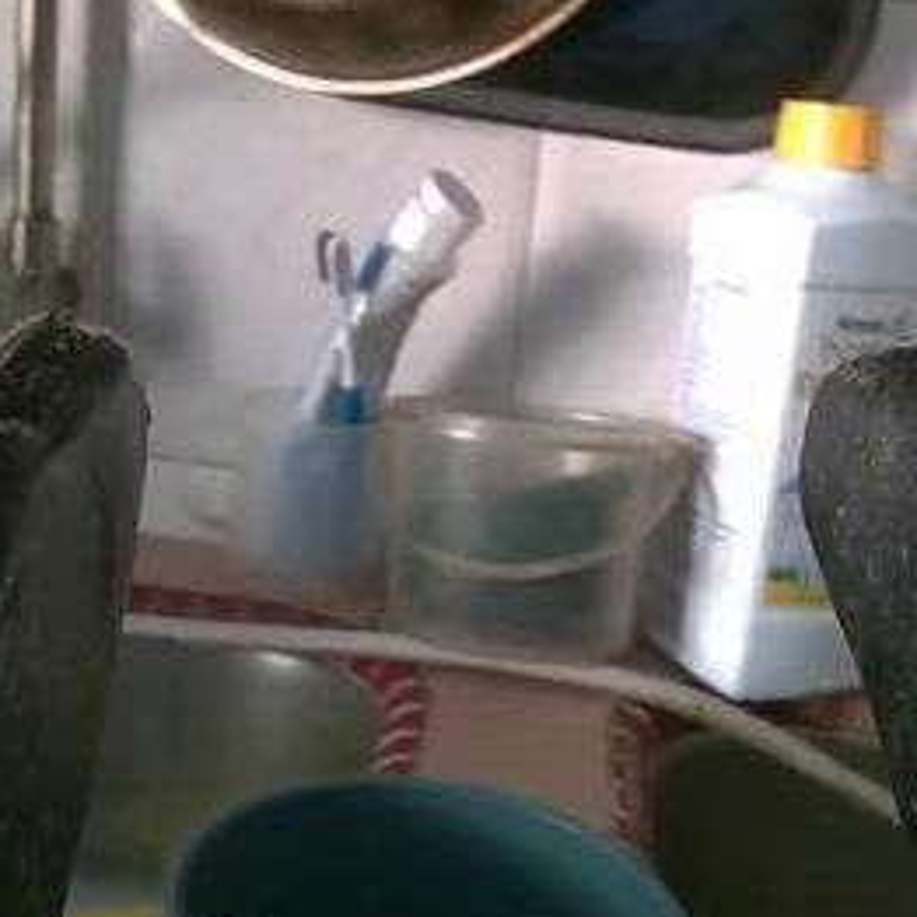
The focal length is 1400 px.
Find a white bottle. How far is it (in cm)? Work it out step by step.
Position in the image: (820, 271)
Opposite edges: (769, 698), (835, 106)
Size in the image = √((835 - 769)² + (698 - 106)²) = 596 px
Physical size ≈ 22.8 cm
Depth = focal length × physical size / size in the image = 1400 × 22.8 / 596 = 53.6 cm
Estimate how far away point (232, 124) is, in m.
0.634
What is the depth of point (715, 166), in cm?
60.9
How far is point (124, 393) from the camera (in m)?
0.095
